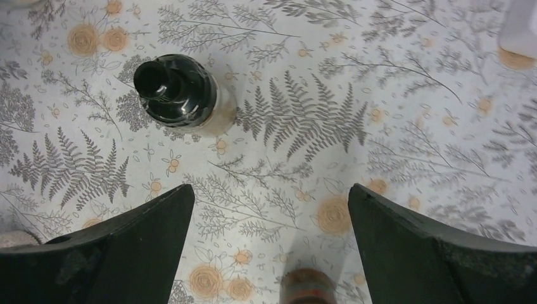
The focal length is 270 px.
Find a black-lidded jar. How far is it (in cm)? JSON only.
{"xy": [187, 102], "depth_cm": 20.2}
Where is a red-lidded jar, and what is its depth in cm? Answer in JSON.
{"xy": [306, 284], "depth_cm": 26.9}
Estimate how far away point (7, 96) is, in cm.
33.8
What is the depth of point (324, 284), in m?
0.279
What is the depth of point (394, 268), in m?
0.093
